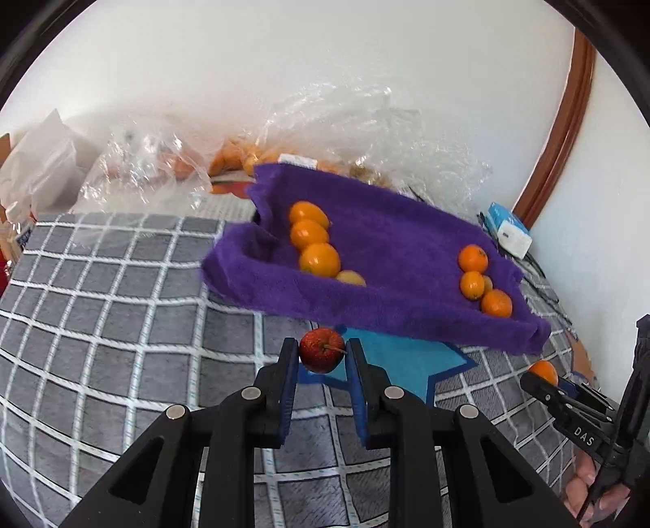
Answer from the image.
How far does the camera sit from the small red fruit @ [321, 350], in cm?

11.6 centimetres

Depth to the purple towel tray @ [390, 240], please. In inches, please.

11.4 inches

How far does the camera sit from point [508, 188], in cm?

49.6 centimetres

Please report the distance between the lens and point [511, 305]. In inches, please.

8.7 inches

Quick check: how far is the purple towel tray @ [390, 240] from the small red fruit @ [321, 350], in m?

0.210 metres

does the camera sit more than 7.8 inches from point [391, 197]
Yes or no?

yes

